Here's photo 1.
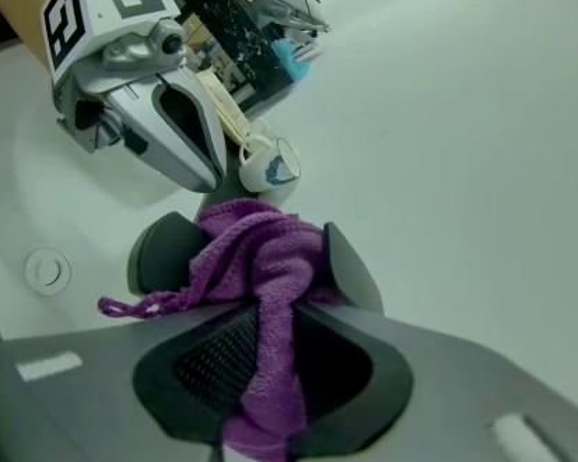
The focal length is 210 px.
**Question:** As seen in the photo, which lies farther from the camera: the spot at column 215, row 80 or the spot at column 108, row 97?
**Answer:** the spot at column 215, row 80

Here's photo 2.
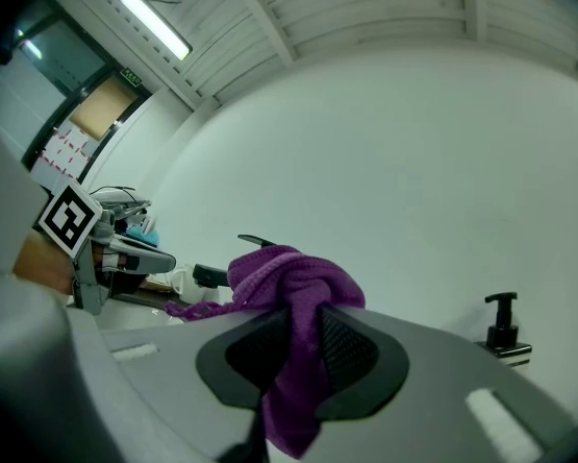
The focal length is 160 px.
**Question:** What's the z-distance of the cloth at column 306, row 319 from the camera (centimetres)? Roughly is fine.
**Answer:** approx. 10 centimeters

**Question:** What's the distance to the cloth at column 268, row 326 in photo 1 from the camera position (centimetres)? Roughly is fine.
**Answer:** approx. 10 centimeters

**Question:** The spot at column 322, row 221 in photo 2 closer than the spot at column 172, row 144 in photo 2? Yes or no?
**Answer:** yes

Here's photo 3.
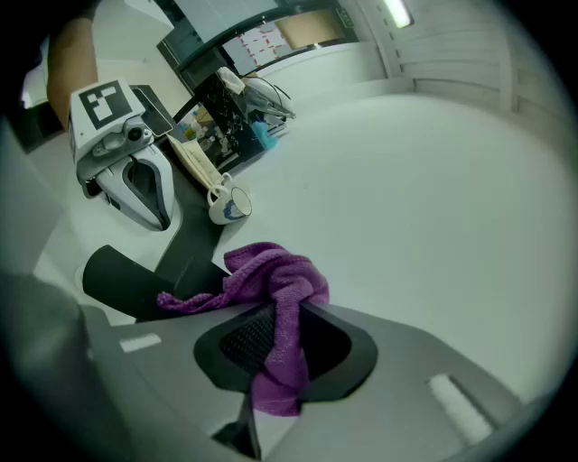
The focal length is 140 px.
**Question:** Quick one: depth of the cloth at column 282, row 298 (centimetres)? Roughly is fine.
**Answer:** approx. 9 centimeters

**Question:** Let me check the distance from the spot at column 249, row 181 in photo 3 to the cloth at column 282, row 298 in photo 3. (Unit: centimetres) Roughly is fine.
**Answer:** approx. 53 centimeters

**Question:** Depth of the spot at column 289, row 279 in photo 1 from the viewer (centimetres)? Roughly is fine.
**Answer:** approx. 10 centimeters

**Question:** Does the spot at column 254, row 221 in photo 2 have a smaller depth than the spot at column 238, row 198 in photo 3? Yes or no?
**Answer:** no

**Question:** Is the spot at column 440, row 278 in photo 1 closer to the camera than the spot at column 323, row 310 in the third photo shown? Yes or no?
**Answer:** no

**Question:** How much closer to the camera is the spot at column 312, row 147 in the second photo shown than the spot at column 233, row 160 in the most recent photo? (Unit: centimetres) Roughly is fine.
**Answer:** 32 centimeters

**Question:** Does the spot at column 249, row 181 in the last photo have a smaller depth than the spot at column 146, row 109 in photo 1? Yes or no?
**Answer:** no

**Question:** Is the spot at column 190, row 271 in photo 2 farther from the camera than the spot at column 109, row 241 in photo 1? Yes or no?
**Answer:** yes

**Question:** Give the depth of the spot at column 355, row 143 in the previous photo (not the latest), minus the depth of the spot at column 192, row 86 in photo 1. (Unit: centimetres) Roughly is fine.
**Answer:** 21 centimeters

